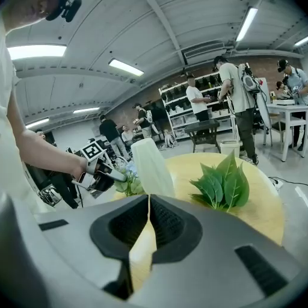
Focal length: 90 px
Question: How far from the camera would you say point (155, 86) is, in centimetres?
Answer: around 315.7 cm

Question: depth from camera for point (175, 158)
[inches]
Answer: around 21.0 in

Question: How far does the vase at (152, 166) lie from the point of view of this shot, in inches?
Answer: around 6.9 in

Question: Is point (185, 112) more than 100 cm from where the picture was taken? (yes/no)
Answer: yes

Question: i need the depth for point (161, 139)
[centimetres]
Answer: around 383.5 cm

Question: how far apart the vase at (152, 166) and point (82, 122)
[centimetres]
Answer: around 591.2 cm

